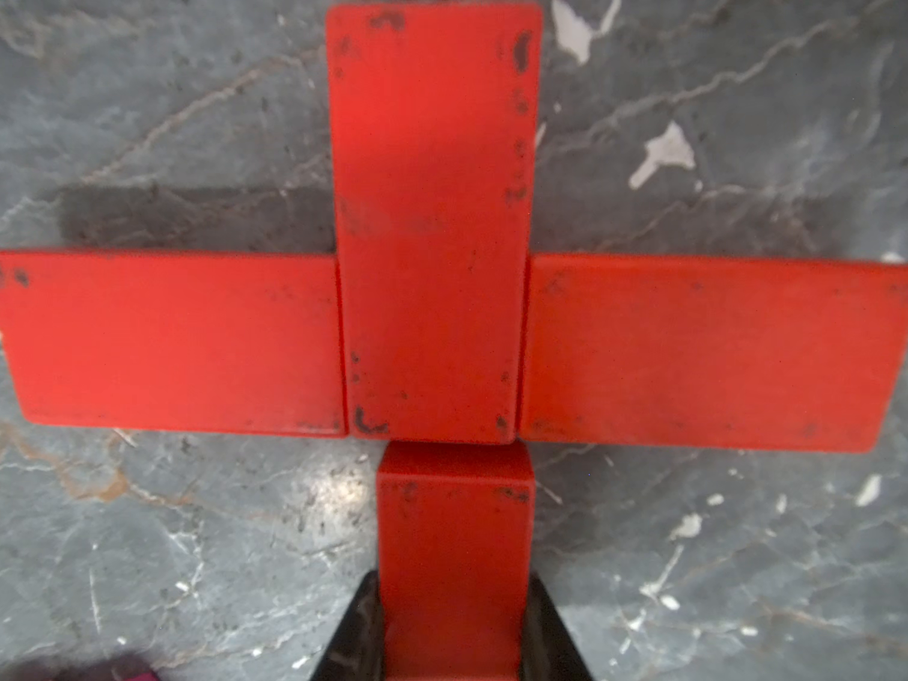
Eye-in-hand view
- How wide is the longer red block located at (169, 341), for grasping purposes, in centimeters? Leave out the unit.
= 3.0
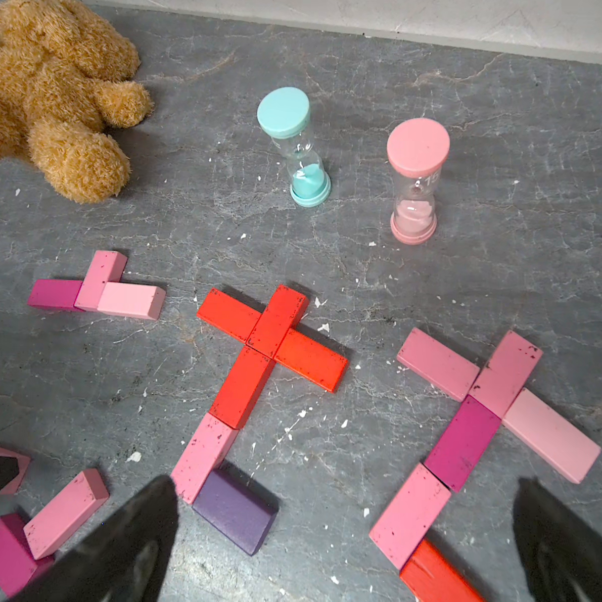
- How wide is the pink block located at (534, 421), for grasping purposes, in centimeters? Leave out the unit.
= 3.0
